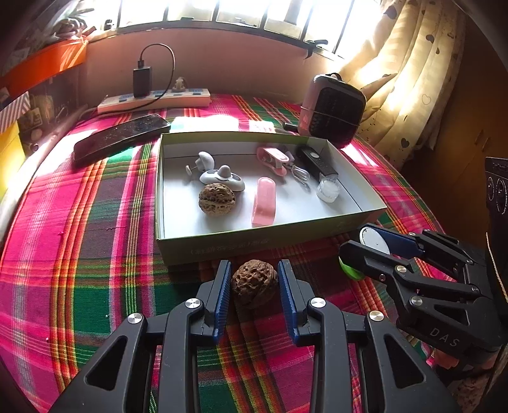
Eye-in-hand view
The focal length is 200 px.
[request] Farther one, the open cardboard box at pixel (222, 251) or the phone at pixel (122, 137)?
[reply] phone
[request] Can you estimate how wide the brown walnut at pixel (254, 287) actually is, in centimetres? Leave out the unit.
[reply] 3.0
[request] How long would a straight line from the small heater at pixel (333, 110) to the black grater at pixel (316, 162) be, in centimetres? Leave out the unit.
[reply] 13.3
